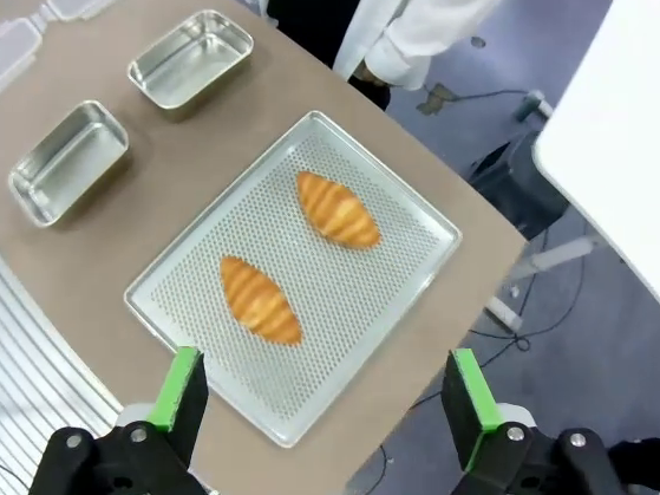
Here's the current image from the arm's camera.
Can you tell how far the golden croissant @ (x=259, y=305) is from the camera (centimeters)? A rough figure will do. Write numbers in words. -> Fifty-three centimetres
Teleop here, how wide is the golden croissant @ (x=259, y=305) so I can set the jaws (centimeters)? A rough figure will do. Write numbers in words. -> Seven centimetres
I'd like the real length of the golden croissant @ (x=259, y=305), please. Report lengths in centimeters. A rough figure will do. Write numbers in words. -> Fourteen centimetres
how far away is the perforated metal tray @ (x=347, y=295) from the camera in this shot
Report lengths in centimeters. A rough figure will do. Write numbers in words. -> Sixty centimetres
